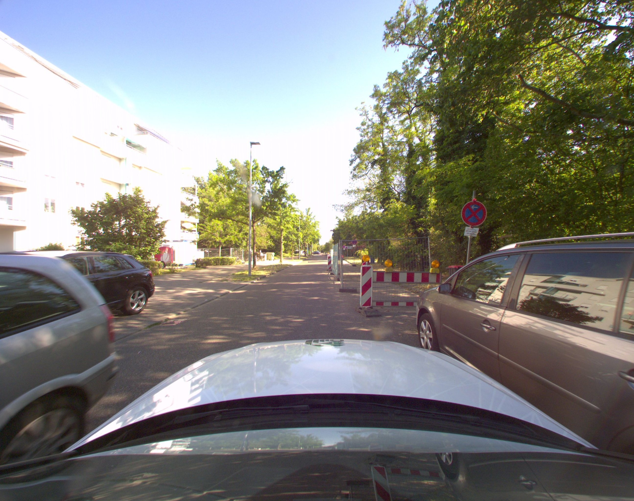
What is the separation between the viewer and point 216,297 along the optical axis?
8633mm

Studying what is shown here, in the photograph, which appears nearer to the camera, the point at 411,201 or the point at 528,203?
the point at 528,203

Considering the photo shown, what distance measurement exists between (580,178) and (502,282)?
240 inches

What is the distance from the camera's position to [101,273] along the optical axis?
6.95 ft

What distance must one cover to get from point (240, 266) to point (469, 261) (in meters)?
24.5

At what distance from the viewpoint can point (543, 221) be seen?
5.47 meters

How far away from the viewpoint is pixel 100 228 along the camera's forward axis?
12.8 m

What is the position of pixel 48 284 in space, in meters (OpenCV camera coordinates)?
(-1.98, 0.25, 1.72)

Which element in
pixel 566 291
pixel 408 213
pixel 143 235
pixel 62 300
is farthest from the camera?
pixel 143 235

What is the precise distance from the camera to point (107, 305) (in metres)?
2.08

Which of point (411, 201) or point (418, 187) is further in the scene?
point (411, 201)

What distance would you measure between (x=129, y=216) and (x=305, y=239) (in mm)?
53472

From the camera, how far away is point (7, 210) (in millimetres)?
16090

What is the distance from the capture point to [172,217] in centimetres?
3214

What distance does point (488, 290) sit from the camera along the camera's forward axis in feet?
7.69

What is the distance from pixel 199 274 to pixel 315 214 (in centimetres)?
6442

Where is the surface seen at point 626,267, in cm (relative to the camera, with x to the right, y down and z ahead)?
(171, 10, 133)

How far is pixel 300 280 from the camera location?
13.0 m

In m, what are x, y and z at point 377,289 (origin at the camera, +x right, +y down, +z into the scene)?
(2.28, 1.63, 9.71)

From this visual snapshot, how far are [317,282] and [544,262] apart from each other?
407 inches

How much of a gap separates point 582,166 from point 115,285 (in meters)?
11.0

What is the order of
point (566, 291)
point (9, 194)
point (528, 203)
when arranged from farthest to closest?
point (9, 194) → point (528, 203) → point (566, 291)

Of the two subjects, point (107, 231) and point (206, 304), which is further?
point (107, 231)
